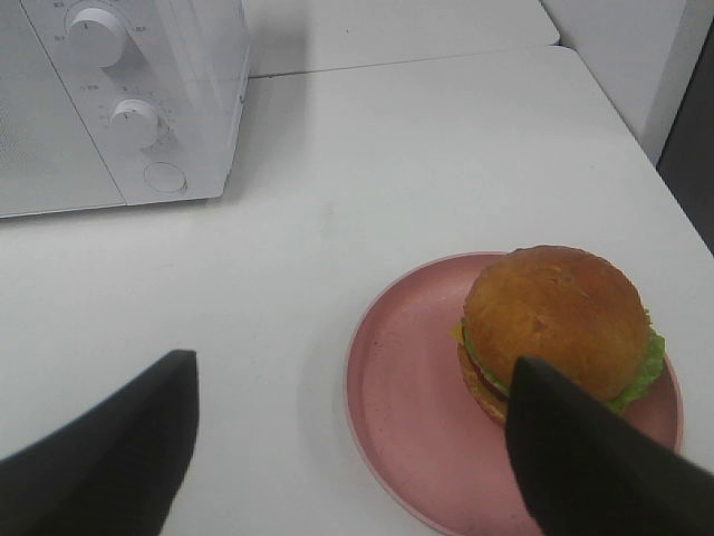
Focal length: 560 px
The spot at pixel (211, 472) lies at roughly 36cm from the camera.
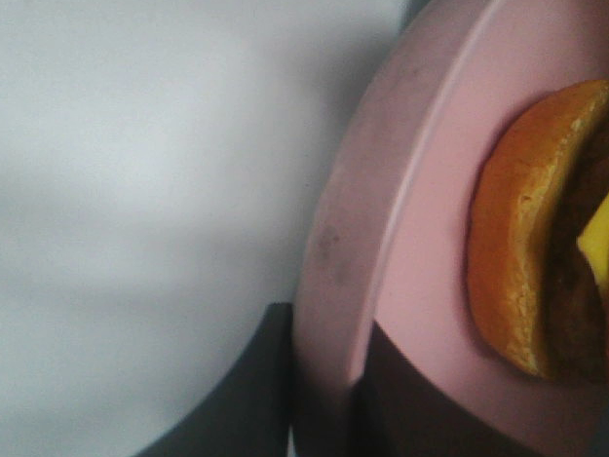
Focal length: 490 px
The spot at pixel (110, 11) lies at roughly 14cm from the camera.
